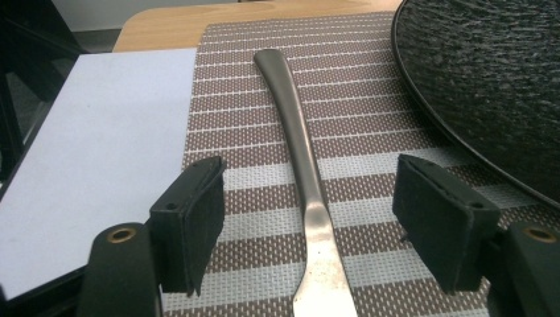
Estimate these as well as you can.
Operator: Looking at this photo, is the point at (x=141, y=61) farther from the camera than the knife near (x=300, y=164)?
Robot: yes
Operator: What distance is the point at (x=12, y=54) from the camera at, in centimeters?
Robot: 88.4
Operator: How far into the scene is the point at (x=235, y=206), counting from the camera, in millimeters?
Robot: 120
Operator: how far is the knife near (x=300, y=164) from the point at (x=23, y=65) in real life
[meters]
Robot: 1.194
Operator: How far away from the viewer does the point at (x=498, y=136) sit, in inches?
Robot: 4.5
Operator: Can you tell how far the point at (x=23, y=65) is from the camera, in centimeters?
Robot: 91.8
